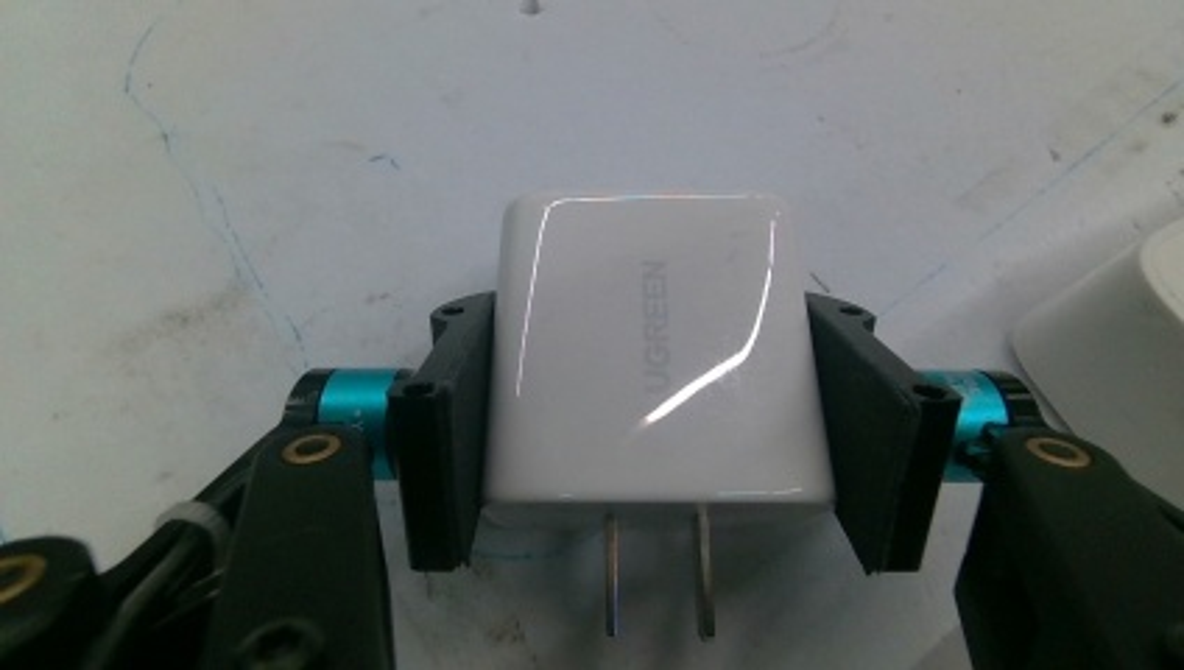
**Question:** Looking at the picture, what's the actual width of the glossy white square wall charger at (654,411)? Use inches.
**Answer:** I'd estimate 1.7 inches.

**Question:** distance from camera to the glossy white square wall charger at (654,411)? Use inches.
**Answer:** It's roughly 3.2 inches from the lens.

